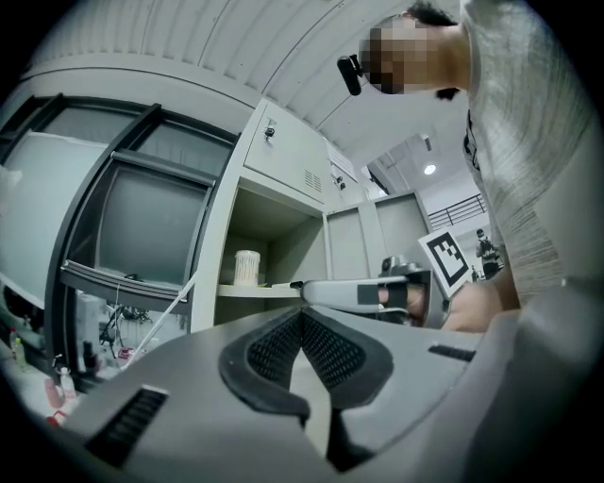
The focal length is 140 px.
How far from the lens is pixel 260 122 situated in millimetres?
352

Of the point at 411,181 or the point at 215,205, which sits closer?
the point at 215,205

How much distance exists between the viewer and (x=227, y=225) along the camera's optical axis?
0.236m

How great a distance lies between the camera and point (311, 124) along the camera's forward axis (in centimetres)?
146.9

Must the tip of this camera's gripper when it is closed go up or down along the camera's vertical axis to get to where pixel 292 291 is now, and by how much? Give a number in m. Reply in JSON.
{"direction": "down", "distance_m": 0.068}

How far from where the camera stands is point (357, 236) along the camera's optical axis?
1.125ft

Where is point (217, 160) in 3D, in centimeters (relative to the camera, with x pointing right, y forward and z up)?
(-81.2, 114.5, 76.8)

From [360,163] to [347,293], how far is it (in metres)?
2.067

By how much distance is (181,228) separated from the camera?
2.541 feet

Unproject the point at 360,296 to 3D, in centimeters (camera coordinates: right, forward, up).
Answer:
(5.0, 11.1, -4.8)

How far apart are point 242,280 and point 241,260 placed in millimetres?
42

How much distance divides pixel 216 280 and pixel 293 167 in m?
0.345

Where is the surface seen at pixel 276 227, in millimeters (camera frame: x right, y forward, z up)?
(-102, 548, 50)

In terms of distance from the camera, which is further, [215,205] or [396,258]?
[215,205]

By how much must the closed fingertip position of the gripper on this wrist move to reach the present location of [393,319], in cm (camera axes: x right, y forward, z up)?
(7.8, 0.1, -2.1)

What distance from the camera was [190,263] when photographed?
26.95 inches

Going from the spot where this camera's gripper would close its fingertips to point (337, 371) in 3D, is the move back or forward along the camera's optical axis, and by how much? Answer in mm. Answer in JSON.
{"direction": "back", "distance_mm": 44}

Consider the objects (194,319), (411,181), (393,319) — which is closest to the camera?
(393,319)

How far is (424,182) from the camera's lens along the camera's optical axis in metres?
3.619

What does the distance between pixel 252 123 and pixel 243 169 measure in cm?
20.0

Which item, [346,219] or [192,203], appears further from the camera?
[192,203]

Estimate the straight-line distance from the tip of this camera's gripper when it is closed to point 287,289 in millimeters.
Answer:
221

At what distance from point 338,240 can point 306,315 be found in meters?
0.296

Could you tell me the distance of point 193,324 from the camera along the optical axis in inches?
5.72

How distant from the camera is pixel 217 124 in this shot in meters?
1.096

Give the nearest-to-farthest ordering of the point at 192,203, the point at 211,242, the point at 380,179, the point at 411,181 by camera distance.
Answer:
the point at 211,242
the point at 192,203
the point at 411,181
the point at 380,179

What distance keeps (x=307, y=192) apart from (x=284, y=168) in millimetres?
91
